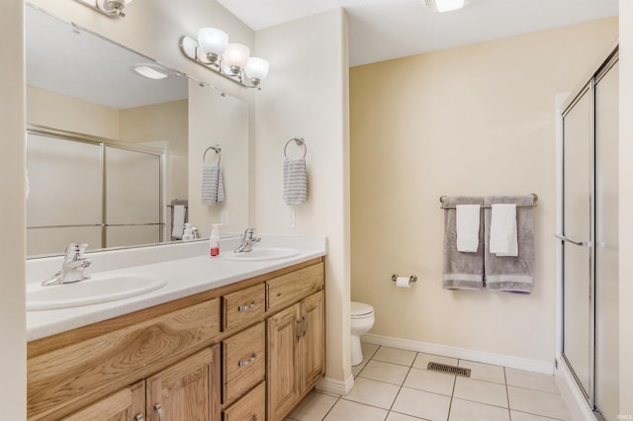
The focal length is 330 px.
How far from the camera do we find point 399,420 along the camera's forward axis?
6.00ft

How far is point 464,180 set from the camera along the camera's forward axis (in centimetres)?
260

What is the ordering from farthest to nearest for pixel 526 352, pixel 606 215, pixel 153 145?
1. pixel 526 352
2. pixel 153 145
3. pixel 606 215

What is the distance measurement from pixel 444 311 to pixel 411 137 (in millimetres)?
1446

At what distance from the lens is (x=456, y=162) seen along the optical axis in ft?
8.61

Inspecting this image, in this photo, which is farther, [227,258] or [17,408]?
[227,258]

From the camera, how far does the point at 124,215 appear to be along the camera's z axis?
1.56m

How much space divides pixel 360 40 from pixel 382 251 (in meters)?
1.71

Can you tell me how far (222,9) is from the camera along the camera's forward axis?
212cm

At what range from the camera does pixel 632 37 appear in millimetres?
1106

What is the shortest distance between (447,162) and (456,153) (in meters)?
0.09

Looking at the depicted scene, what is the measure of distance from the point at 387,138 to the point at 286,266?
64.9 inches

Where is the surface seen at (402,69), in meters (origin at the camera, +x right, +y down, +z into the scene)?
(0.72, -1.19, 2.80)

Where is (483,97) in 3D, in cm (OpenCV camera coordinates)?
(128, -87, 254)

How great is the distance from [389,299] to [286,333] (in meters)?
1.40

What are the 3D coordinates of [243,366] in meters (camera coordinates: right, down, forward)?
(-0.31, 0.66, 1.39)

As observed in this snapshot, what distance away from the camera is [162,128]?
1.76 meters

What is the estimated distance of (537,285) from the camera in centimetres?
239

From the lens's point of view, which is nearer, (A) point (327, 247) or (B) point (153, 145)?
(B) point (153, 145)

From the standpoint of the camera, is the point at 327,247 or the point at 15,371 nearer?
the point at 15,371

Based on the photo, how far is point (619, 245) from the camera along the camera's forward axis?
120 centimetres

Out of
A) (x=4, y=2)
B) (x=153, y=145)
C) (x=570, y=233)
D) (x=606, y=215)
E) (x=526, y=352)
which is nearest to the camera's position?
(x=4, y=2)

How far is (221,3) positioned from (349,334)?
229 cm
